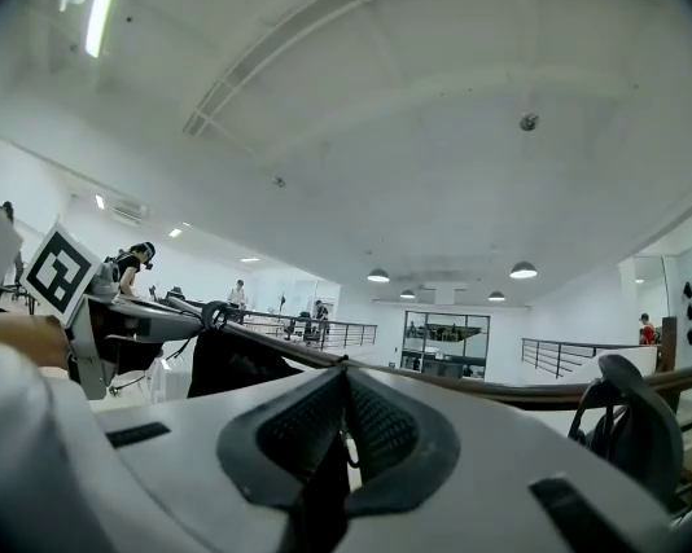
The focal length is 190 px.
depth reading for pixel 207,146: 2.21 m
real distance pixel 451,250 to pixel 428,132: 3.04 m
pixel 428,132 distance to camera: 1.99 m
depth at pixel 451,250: 4.35 m
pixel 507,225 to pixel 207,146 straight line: 5.30 m
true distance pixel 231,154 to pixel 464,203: 3.88 m
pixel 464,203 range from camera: 2.94 m
